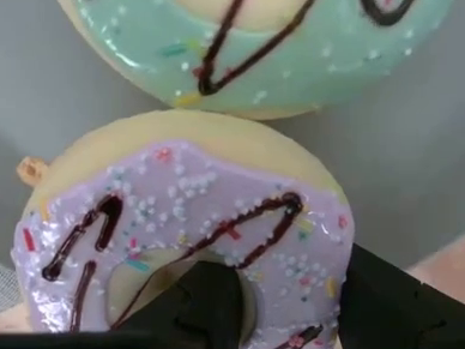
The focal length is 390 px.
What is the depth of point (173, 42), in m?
0.071
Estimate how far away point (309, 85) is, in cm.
7.8
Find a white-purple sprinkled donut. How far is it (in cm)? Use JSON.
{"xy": [182, 185], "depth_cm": 7.1}
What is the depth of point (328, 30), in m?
0.071
